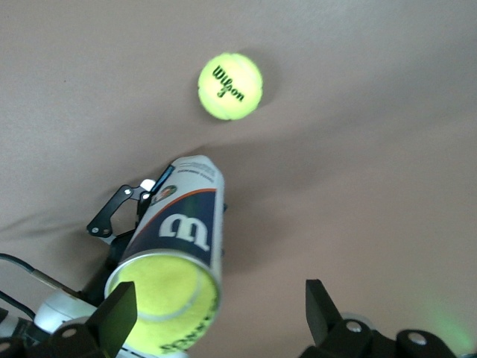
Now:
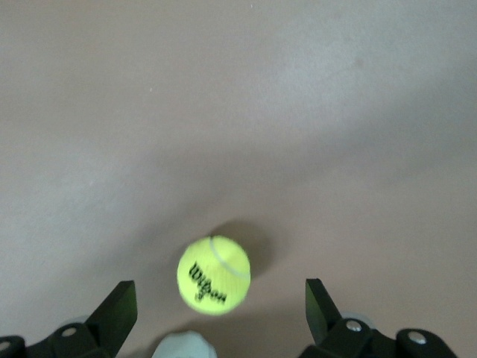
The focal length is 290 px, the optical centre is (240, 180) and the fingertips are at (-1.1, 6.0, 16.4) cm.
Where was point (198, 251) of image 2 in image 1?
[221, 58]
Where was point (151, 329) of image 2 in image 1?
[164, 151]
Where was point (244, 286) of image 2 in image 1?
[257, 94]
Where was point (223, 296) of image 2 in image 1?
[241, 96]
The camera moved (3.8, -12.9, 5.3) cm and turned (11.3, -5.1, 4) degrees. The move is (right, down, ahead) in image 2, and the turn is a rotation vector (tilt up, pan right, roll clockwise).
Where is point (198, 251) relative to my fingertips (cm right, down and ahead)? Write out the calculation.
Match in image 1: (221, 58)
Lens distortion: small
Corrected for the turn = (221, 58) rotated by (-11.3, 5.1, -4) degrees = (241, 122)
Parallax in y = 122 − 251 = -129 px
Pixels from centre = 122 − 180 = -58 px
Depth = (focal length × move down − pixels from centre × move ahead) ÷ parallax = (290 × (-12.9) − (-58) × 5.3) ÷ (-129) = (-3741 − (-307.4)) ÷ (-129) = -3433.6 ÷ (-129) = 26.6 cm
Right of the camera = (x − centre x) × depth ÷ focal length = (198 − 240) × 26.6 ÷ 290 = -3.9 cm
Down from the camera = (y − centre y) × depth ÷ focal length = (251 − 180) × 26.6 ÷ 290 = 6.5 cm
Offset = (right, down, depth) − fingertips = (-3.9, 6.5, 26.6) − (-1.1, 6.0, 16.4) = (-2.8, 0.5, 10.2) cm
Between the fingers? no
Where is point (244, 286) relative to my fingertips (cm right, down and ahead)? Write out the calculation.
Match in image 1: (257, 94)
Lens distortion: small
Corrected for the turn = (257, 94) rotated by (-11.3, 5.1, -4) degrees = (278, 151)
Parallax in y = 151 − 286 = -135 px
Pixels from centre = 151 − 180 = -29 px
Depth = (focal length × move down − pixels from centre × move ahead) ÷ parallax = (290 × (-12.9) − (-29) × 5.3) ÷ (-135) = (-3741 − (-153.7)) ÷ (-135) = -3587.3 ÷ (-135) = 26.6 cm
Right of the camera = (x − centre x) × depth ÷ focal length = (244 − 240) × 26.6 ÷ 290 = 0.4 cm
Down from the camera = (y − centre y) × depth ÷ focal length = (286 − 180) × 26.6 ÷ 290 = 9.7 cm
Offset = (right, down, depth) − fingertips = (0.4, 9.7, 26.6) − (-1.1, 6.0, 16.4) = (1.5, 3.7, 10.2) cm
Between the fingers? no
